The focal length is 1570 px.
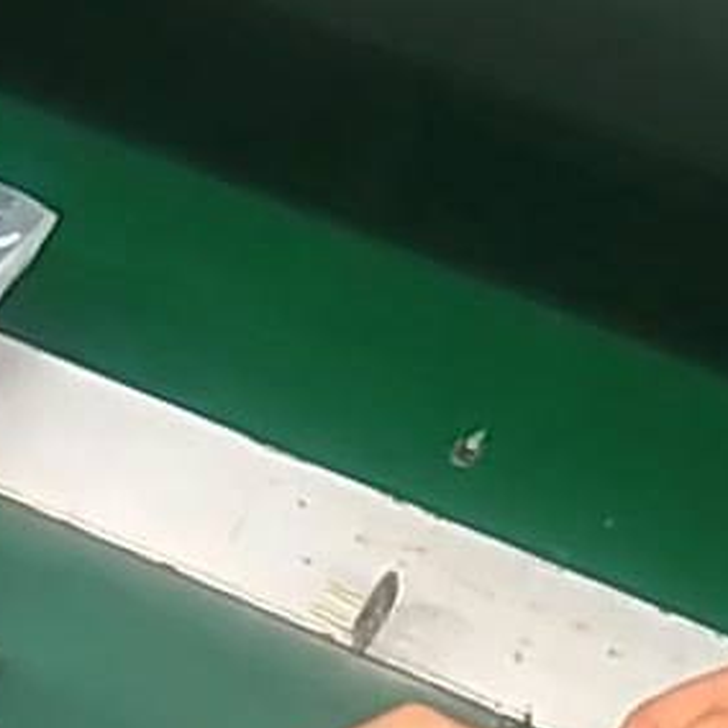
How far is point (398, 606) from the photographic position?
465 millimetres

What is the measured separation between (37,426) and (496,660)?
161mm

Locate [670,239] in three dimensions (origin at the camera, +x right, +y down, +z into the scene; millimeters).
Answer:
(210, -85, 1069)

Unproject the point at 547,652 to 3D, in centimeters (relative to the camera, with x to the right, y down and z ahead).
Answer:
(5.4, 8.4, 45.7)

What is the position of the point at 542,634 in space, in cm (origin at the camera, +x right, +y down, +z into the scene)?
(5.3, 8.0, 46.1)

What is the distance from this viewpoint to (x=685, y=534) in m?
0.763

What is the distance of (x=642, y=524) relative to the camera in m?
0.779

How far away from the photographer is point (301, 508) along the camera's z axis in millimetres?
481

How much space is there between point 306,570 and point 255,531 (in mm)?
20

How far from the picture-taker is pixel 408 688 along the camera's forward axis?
448mm

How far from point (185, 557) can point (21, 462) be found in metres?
0.061

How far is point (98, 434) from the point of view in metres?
0.501

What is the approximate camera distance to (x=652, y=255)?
109.5 centimetres

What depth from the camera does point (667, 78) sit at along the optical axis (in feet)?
3.597

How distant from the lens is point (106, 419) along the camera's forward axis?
50.4cm
